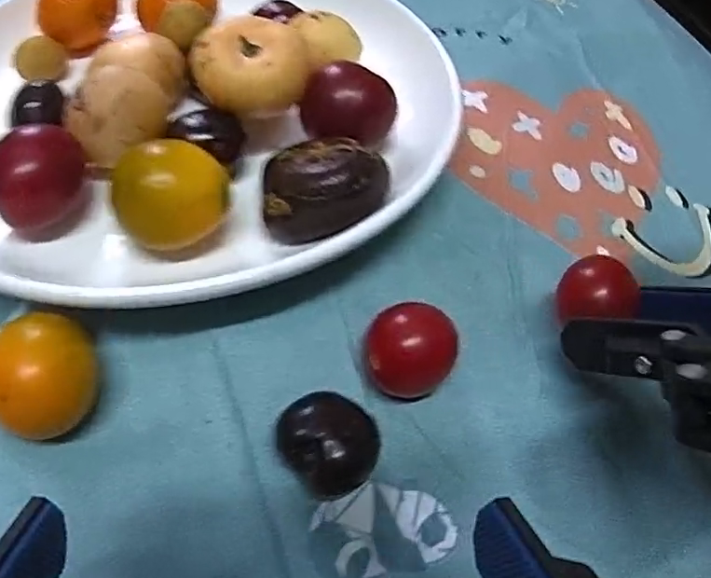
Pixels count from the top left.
Which is further off, the point at (266, 113) or the point at (264, 512)? Return JSON.
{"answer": "point at (266, 113)"}
I'd like the distance from the camera to the point at (79, 205). Use cm. Roughly is fine. Return JSON.
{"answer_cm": 21}
What is the depth value of the point at (694, 210) (cm)? Roughly is fine. Return JSON.
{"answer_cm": 28}
Which one is farther, camera-wise: the point at (521, 573) or the point at (317, 137)? Return JSON.
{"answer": "point at (317, 137)"}
How far is the point at (216, 63) from me, looking through this camera (cm)? Roughly is fine. Return JSON.
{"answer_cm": 20}
